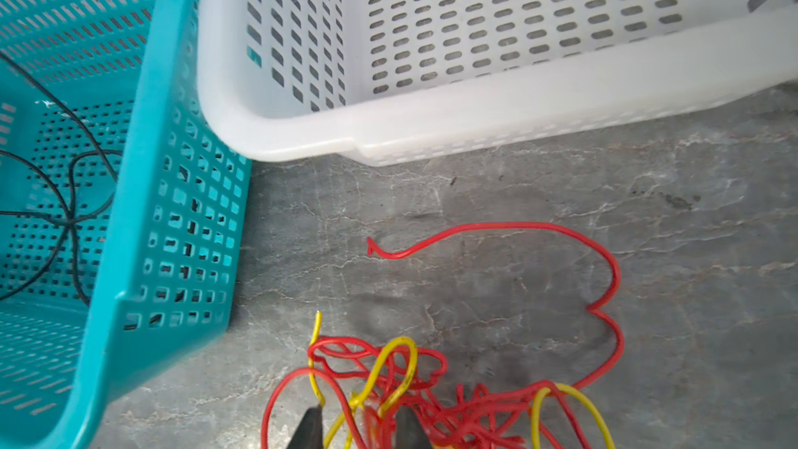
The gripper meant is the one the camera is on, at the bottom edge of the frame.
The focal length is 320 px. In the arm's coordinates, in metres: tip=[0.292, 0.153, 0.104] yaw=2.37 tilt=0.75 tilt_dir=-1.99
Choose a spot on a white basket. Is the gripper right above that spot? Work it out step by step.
White basket: at (335, 57)
Spot straight below the gripper: (403, 375)
Offset right in the image ≈ -0.031 m
Offset up in the image ≈ 0.180 m
Image right, in the arm's axes = (cos(yaw), sin(yaw)) = (cos(2.37), sin(2.37)) = (-0.717, 0.697)
Image up, in the arm's axes = (-sin(yaw), cos(yaw)) = (-0.697, -0.717)
Move = offset right × image right + offset up × image up = -0.031 × (-0.717, 0.697) + 0.180 × (-0.697, -0.717) = (-0.103, -0.151) m
Goal = tip + move = (0.292, 0.153) + (-0.103, -0.151) = (0.189, 0.002) m
Length of the move = √((-0.103)² + (-0.151)²) = 0.183 m
Lined up (within 0.02 m)? 0.183 ≥ 0.02, so no
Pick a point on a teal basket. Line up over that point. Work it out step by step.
Teal basket: at (15, 371)
Spot straight below the gripper: (403, 375)
Offset right in the image ≈ -0.192 m
Offset up in the image ≈ 0.005 m
Image right, in the arm's axes = (cos(yaw), sin(yaw)) = (cos(2.37), sin(2.37)) = (-0.717, 0.697)
Image up, in the arm's axes = (-sin(yaw), cos(yaw)) = (-0.697, -0.717)
Move = offset right × image right + offset up × image up = -0.192 × (-0.717, 0.697) + 0.005 × (-0.697, -0.717) = (0.134, -0.137) m
Goal = tip + move = (0.292, 0.153) + (0.134, -0.137) = (0.426, 0.016) m
Length of the move = √(0.134² + (-0.137)²) = 0.192 m
Already lined up (within 0.02 m)? 0.192 ≥ 0.02, so no
